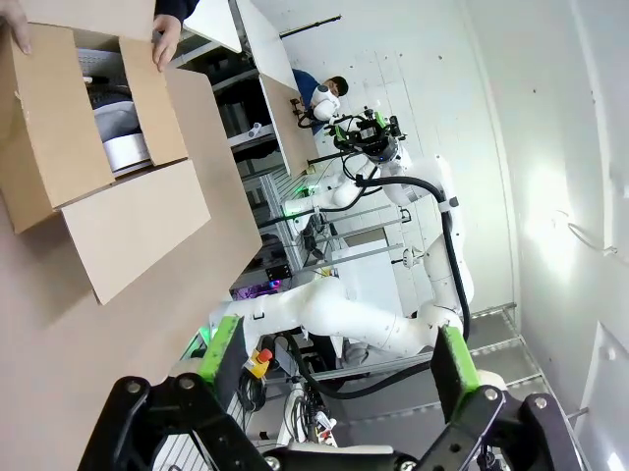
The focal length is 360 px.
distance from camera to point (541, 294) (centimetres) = 285
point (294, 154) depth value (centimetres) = 197
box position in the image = (97, 137)
